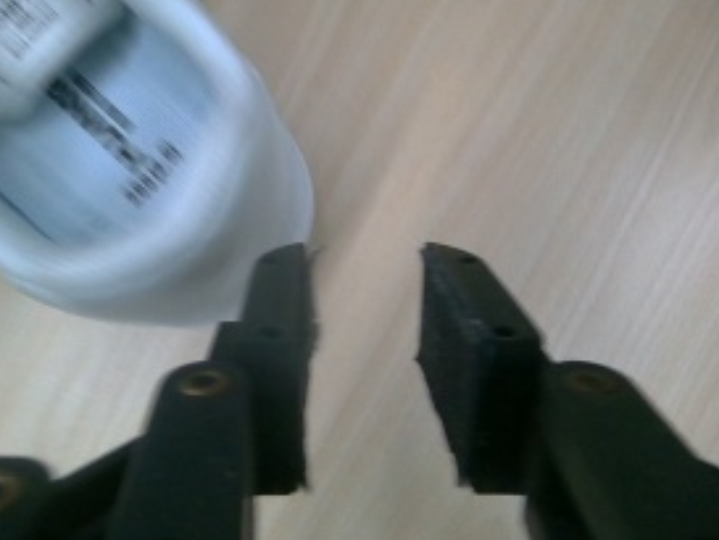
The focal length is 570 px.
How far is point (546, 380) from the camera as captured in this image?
7.6cm

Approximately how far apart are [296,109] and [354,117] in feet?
0.073

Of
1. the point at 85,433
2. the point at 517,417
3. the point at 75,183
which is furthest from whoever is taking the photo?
the point at 85,433

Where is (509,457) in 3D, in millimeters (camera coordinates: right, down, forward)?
(21, 26, 82)

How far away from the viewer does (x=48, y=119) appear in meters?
0.160

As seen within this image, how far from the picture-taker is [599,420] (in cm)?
6.8

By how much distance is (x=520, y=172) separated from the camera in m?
0.224

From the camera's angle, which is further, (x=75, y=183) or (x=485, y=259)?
(x=485, y=259)

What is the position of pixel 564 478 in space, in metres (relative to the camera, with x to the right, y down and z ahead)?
(0.022, 0.022, 0.063)

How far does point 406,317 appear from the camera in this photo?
222 mm

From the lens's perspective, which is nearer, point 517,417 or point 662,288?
point 517,417

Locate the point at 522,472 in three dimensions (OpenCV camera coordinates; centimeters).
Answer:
(2.2, 2.8, 8.1)

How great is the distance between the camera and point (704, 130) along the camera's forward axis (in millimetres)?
230

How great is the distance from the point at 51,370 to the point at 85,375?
0.044 feet

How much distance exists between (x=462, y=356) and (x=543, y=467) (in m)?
0.018

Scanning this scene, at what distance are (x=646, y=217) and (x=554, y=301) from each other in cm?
4.8

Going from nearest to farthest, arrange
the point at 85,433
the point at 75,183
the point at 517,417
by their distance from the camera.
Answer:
1. the point at 517,417
2. the point at 75,183
3. the point at 85,433

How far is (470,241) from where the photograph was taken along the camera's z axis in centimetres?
22.3

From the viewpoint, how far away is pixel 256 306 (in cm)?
8.7

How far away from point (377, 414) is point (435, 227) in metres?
0.075

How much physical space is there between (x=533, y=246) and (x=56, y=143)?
6.73 inches

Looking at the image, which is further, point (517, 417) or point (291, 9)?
point (291, 9)

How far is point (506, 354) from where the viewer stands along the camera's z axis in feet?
0.253
